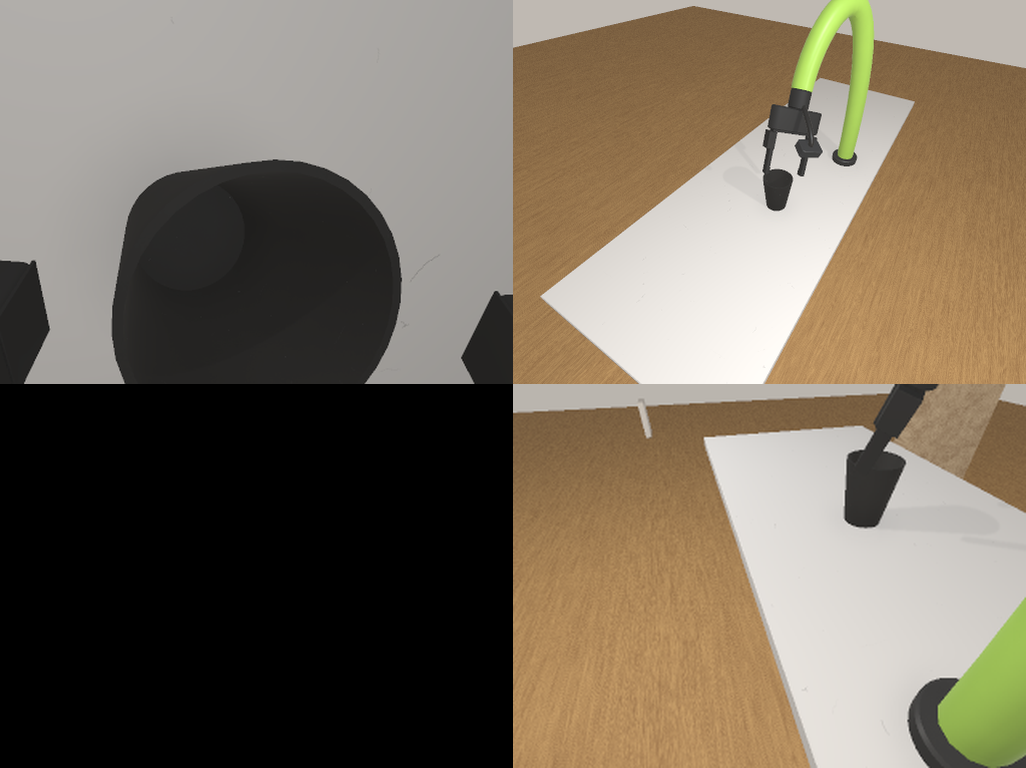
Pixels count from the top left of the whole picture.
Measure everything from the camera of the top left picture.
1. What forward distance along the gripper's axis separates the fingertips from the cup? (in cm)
8.0 centimetres
